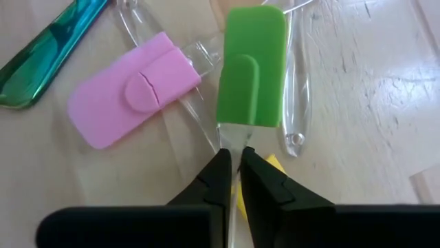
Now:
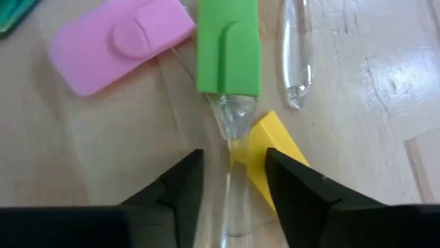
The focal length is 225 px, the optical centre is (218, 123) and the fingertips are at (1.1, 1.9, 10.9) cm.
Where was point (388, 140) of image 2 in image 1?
[392, 176]
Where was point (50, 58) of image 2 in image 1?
[68, 114]
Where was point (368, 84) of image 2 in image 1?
[370, 120]
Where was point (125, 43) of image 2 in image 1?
[135, 99]
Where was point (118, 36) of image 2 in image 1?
[129, 93]
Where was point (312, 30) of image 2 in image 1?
[310, 71]
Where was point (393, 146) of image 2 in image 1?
[398, 182]
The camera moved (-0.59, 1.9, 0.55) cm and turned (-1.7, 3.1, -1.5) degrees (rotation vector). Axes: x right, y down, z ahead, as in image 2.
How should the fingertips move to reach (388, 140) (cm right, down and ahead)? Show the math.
Same point in image 1: (392, 176)
Lens distortion: small
Without the rotation = (392, 176) rotated by (1.7, -3.1, 1.5) degrees = (371, 171)
Parallax in y = 171 − 140 = 31 px
Pixels from centre = 171 − 123 = 48 px
Depth = (focal length × move down − pixels from centre × move ahead) / parallax = (225 × 1.9 − 48 × 0.55) / 31 = (427.5 − 26.4) / 31 = 401.1 / 31 = 12.9 cm
Right of the camera = (x − centre x) × depth / focal length = (388 − 218) × 12.9 / 225 = 9.7 cm
Down from the camera = (y − centre y) × depth / focal length = (140 − 123) × 12.9 / 225 = 1.0 cm
From the fingertips = (right, down, depth) − fingertips = (9.7, 1.0, 12.9) − (1.1, 1.9, 10.9) = (8.6, -0.9, 2.0) cm
Between the fingers? no
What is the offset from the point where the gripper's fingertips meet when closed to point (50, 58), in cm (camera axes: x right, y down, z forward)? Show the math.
Same point in image 1: (68, 114)
Lens distortion: small
Without the rotation = (68, 114) rotated by (1.7, -3.1, 1.5) degrees = (50, 103)
Parallax in y = 103 − 58 = 45 px
Pixels from centre = 103 − 123 = -20 px
Depth = (focal length × move down − pixels from centre × move ahead) / parallax = (225 × 1.9 − (-20) × 0.55) / 45 = (427.5 − (-11)) / 45 = 438.5 / 45 = 9.7 cm
Right of the camera = (x − centre x) × depth / focal length = (50 − 218) × 9.7 / 225 = -7.2 cm
Down from the camera = (y − centre y) × depth / focal length = (58 − 123) × 9.7 / 225 = -2.8 cm
From the fingertips = (right, down, depth) − fingertips = (-7.2, -2.8, 9.7) − (1.1, 1.9, 10.9) = (-8.3, -4.7, -1.2) cm
Between the fingers? no
